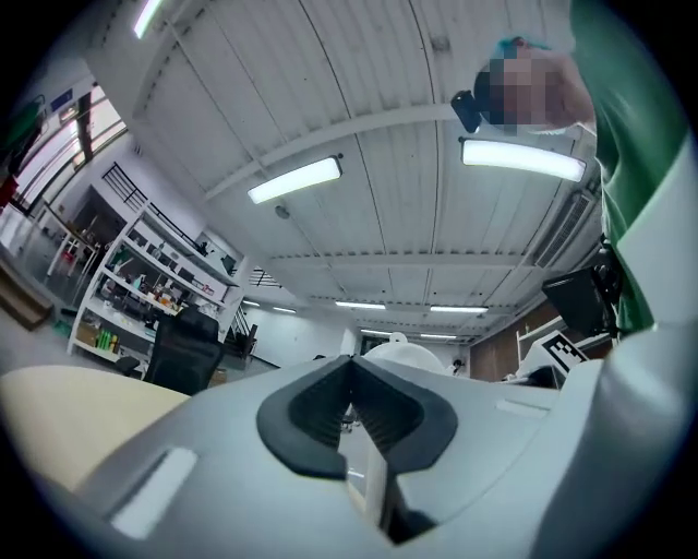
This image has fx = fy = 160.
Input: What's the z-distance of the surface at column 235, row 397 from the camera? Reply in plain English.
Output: Relative to the camera, the surface at column 235, row 397 sits at a depth of 5.1 cm.
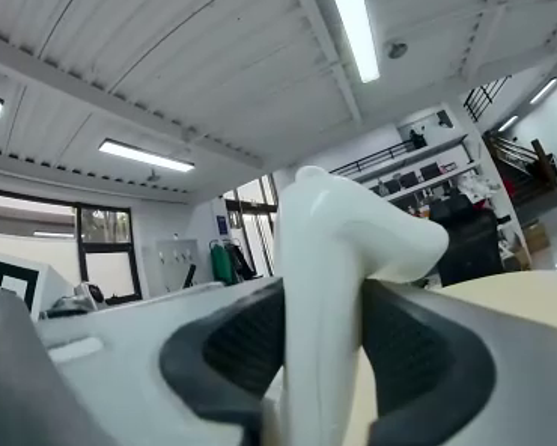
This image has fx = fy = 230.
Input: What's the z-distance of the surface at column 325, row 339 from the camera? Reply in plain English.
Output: Relative to the camera, the surface at column 325, row 339 sits at a depth of 10.1 cm.
